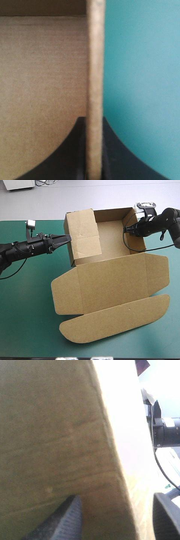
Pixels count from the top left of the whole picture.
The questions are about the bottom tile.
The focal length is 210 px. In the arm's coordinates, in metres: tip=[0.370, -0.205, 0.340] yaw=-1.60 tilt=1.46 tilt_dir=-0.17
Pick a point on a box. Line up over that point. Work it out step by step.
Box: pixel (35, 438)
Where the gripper would land: (117, 508)
Gap right in the image ≈ -0.057 m
Gap up in the image ≈ 0.015 m
Image right, in the arm's axes = (cos(yaw), sin(yaw)) = (cos(-1.60), sin(-1.60)) = (-0.029, -1.000)
Image up, in the arm's axes = (-sin(yaw), cos(yaw)) = (1.000, -0.029)
Move = gap right × image right + gap up × image up = -0.057 × (-0.029, -1.000) + 0.015 × (1.000, -0.029) = (0.017, 0.057) m
Target = tip + move = (0.370, -0.205) + (0.017, 0.057) = (0.387, -0.148) m
Length of the move = √(0.017² + 0.057²) = 0.059 m
Already lined up (within 0.02 m)? 0.059 ≥ 0.02, so no
